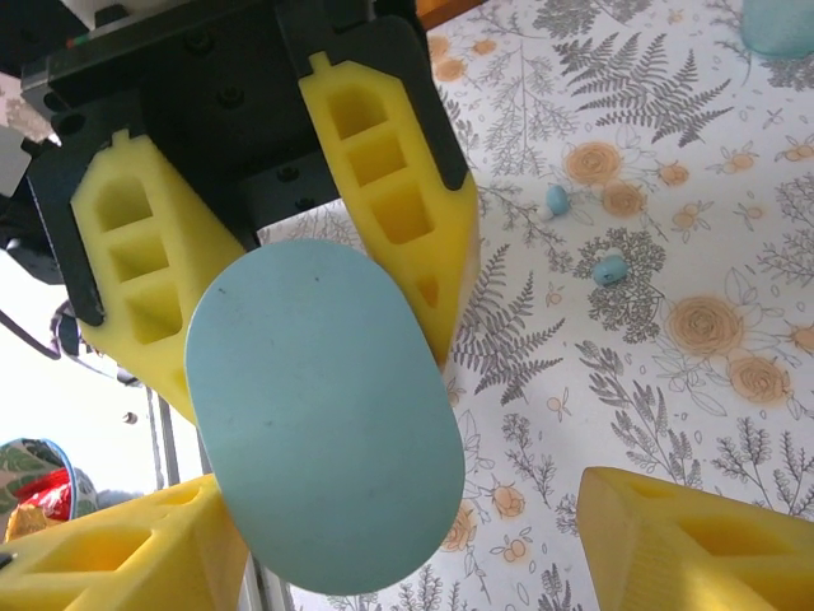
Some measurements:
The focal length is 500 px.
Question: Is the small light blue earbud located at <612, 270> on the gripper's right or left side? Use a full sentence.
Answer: Relative to the end effector, the small light blue earbud located at <612, 270> falls on the right.

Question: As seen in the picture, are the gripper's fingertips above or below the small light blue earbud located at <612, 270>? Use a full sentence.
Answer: In the picture, the gripper's fingertips are below the small light blue earbud located at <612, 270>.

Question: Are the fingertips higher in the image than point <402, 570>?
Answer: Yes.

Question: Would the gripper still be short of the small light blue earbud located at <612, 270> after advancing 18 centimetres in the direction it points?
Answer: yes

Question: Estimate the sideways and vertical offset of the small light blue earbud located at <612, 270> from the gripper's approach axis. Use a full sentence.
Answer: The alignment correction needed for the small light blue earbud located at <612, 270> in the end effector's frame is 13.3 centimetres to the right and 4.5 centimetres down.

